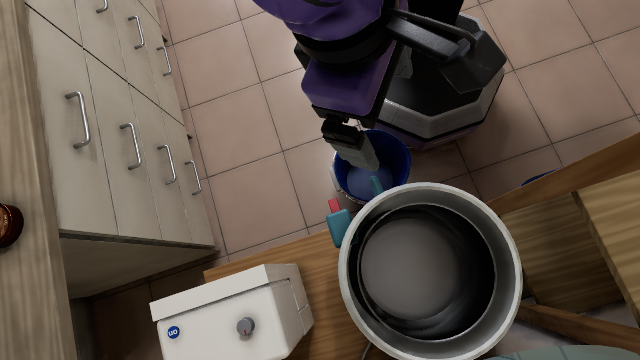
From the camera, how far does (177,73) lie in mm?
1649

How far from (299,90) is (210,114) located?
0.400m

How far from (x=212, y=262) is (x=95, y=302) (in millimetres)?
498

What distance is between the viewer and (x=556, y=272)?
88.8cm

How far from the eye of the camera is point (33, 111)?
2.165 feet

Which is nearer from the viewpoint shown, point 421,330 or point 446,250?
point 421,330

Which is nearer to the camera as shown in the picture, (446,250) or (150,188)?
(446,250)

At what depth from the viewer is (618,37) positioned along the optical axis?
147.2 centimetres

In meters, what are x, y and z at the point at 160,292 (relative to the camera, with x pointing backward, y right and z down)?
(-1.441, -0.628, 0.443)

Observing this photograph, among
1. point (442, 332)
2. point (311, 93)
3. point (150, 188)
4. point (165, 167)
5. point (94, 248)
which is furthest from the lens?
point (165, 167)

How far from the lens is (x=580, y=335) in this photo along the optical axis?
2.237 feet

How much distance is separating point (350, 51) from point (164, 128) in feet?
3.886

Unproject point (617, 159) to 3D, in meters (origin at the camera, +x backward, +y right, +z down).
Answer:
(-0.455, 0.369, -0.025)

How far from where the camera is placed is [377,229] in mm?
909

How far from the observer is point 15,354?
557 mm

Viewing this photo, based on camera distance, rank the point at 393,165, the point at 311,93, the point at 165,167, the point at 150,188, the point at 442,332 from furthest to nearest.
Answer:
1. the point at 393,165
2. the point at 165,167
3. the point at 150,188
4. the point at 442,332
5. the point at 311,93

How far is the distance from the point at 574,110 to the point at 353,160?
4.849 feet

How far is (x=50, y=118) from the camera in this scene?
2.375 ft

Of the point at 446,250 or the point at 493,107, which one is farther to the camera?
the point at 493,107

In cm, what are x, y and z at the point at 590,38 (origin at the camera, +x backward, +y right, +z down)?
(-148.6, 109.7, -57.4)

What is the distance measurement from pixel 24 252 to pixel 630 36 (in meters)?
2.052

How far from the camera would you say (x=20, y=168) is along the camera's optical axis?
0.625 meters

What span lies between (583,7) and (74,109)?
186.4 centimetres
